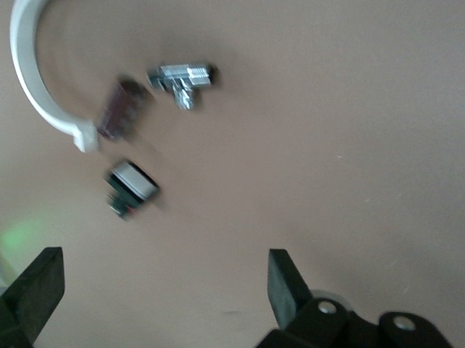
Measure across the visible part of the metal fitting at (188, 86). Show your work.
Real size ≈ 5.5 cm
Endpoints: (153, 88), (211, 85)
Apparent size = sqrt((211 - 153)^2 + (88 - 85)^2) = 58 px
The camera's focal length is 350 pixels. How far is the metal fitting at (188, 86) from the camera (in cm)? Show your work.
Distance from the camera = focal length * real size / apparent size = 350 * 5.5 / 58 = 33.2 cm
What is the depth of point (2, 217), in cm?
52.6
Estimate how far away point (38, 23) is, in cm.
38.5
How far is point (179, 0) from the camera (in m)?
0.305
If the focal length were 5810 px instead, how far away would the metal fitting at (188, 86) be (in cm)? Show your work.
Distance from the camera = focal length * real size / apparent size = 5810 * 5.5 / 58 = 550.9 cm
